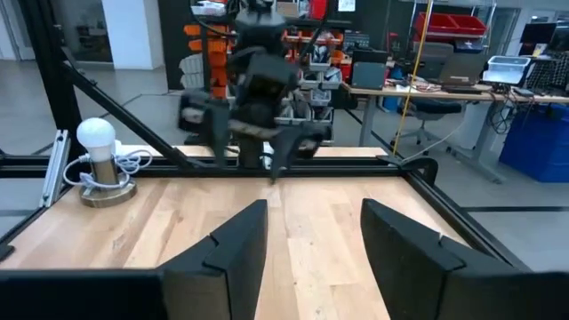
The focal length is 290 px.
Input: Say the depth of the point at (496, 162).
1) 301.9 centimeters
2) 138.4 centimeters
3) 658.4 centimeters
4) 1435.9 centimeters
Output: 1) 301.9 centimeters
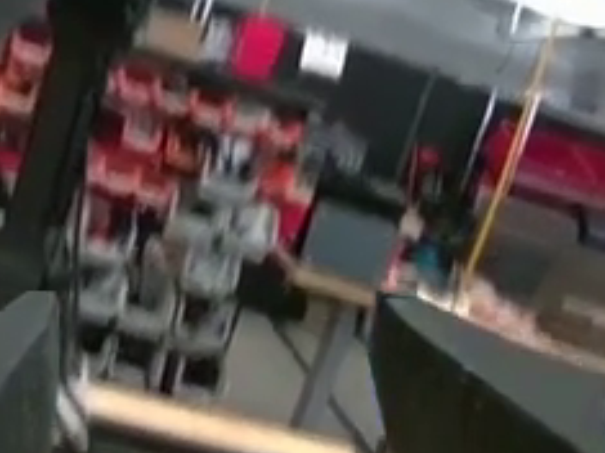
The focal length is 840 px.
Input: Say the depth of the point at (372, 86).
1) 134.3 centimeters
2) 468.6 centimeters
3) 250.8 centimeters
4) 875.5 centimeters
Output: 2) 468.6 centimeters
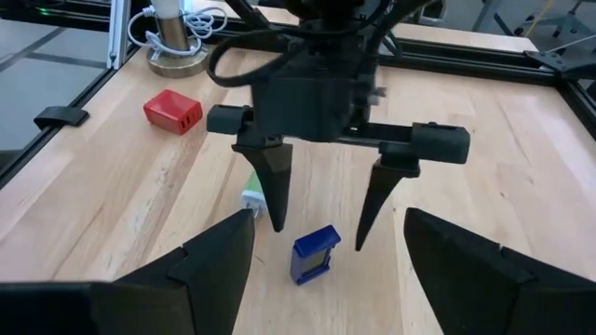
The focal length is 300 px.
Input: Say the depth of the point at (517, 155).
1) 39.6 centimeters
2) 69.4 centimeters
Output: 1) 39.6 centimeters
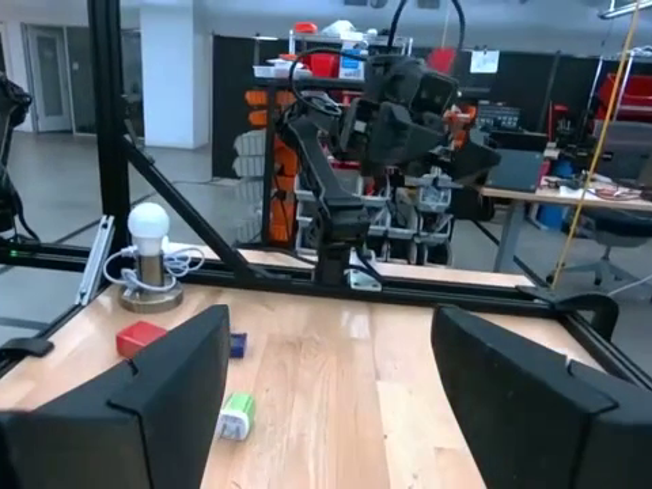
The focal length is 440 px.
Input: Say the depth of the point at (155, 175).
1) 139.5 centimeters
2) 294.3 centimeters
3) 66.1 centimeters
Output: 3) 66.1 centimeters
